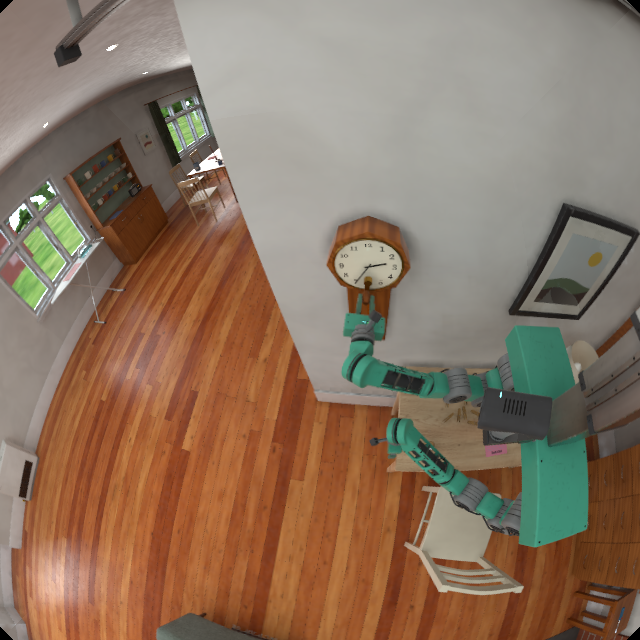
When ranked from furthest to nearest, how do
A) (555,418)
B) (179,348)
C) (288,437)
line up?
(179,348)
(288,437)
(555,418)

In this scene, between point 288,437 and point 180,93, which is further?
point 180,93

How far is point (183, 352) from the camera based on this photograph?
8.376 feet

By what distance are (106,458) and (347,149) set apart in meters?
3.245

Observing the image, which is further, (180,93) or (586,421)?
(180,93)

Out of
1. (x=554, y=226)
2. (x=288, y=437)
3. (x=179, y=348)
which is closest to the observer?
(x=554, y=226)

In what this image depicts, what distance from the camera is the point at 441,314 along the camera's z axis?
100.4 cm

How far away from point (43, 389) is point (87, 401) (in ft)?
3.555

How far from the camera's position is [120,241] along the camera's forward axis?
3329 mm

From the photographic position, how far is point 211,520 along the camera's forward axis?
1.570m

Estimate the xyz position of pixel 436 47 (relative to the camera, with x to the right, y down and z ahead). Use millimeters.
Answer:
(236, -552, 299)

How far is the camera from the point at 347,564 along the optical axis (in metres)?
1.305

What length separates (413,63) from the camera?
345 mm

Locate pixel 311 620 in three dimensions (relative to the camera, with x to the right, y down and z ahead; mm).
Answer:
(-61, 2149, 1029)

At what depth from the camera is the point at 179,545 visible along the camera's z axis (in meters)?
1.423

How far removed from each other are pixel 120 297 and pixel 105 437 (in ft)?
7.224

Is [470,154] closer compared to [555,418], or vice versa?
[555,418]

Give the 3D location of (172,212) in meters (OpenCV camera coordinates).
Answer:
(-3.070, -2.238, 4.673)

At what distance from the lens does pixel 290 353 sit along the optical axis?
2.386 metres

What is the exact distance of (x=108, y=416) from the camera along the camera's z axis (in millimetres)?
2183

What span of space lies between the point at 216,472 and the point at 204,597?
3.854 feet

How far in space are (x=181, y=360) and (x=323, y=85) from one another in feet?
8.832

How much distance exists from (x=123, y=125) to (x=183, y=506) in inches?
230.19
